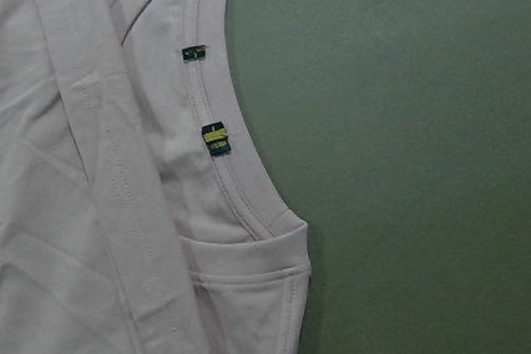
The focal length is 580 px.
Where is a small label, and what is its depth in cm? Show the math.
Position in the image: (215, 135)
Edges: (211, 123), (221, 153)
Size in the image = sqrt((221 - 211)^2 + (153 - 123)^2) = 32 px
Real size: about 1.7 cm
Depth = focal length * real size / size in the image = 580 * 1.7 / 32 = 30.8 cm
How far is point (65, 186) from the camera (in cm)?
31.3
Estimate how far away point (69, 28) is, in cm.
32.2
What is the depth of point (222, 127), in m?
0.301
